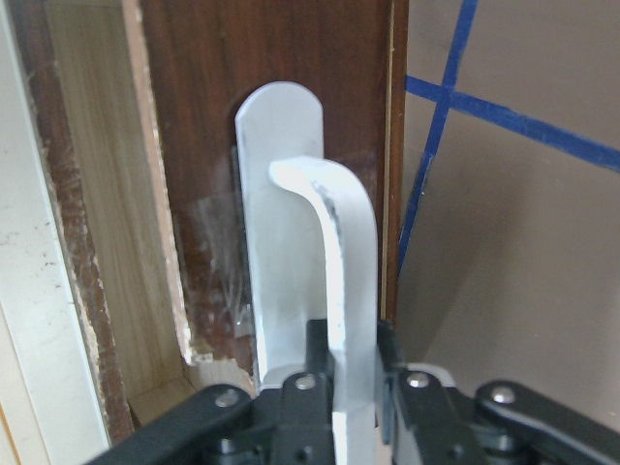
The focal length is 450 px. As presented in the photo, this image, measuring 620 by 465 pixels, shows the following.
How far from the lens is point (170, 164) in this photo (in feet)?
0.390

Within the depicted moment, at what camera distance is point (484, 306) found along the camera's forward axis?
0.279m

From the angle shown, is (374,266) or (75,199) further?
(75,199)

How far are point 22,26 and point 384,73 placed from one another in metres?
0.133

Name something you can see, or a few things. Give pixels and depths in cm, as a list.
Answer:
- long white bar handle (339, 242): 11.9 cm
- dark brown wooden drawer (213, 58): 12.0 cm

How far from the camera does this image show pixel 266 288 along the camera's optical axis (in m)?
0.142

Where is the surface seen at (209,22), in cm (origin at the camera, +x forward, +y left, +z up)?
(11.8, 2.8, 5.4)

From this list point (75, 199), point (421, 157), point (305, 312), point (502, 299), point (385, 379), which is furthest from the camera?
point (421, 157)

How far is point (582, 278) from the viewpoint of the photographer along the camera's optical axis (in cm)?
22.7

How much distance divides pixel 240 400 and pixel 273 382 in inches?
1.75

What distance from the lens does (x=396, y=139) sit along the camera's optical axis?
0.588ft

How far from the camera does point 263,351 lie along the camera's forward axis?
0.147 meters

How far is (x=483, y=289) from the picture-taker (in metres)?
0.276

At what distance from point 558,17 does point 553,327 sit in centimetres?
15.7

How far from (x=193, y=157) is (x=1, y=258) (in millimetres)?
121

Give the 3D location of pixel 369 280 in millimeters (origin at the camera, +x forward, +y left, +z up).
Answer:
(127, -15, -14)

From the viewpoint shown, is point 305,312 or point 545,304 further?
point 545,304

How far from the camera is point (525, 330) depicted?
0.260 meters
